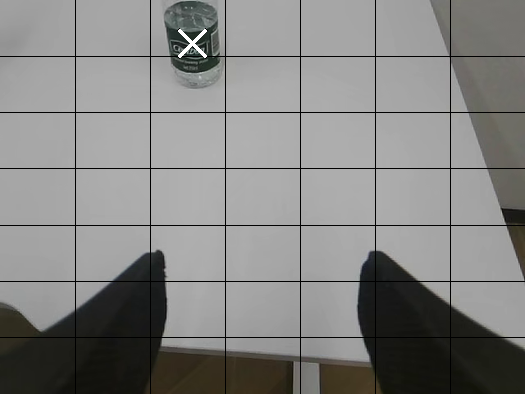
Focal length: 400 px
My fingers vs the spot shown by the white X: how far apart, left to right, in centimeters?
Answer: With respect to the gripper tips, the lateral displacement of the spot shown by the white X is 6.5 centimetres to the left.
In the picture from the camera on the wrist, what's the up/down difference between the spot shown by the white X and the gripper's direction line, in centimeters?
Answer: Aligning the fingers with the spot shown by the white X, as seen in the wrist camera, takes a vertical move of 3.0 centimetres up.
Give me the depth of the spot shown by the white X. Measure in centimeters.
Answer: The estimated depth of the spot shown by the white X from the camera is 42.5 centimetres.
